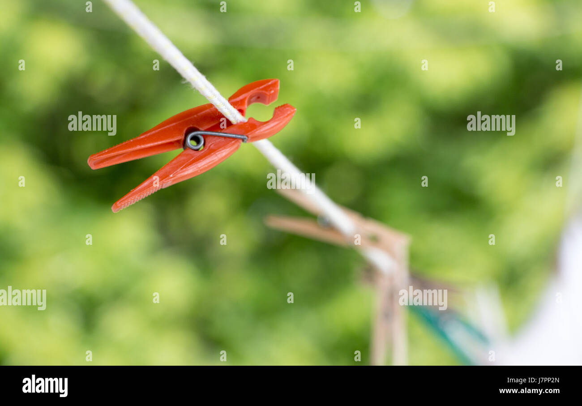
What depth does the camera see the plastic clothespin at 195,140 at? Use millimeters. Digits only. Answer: 282
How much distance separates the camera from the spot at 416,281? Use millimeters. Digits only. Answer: 410
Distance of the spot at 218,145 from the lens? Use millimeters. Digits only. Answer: 278
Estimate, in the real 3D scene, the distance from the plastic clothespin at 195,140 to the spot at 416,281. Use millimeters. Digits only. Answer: 173
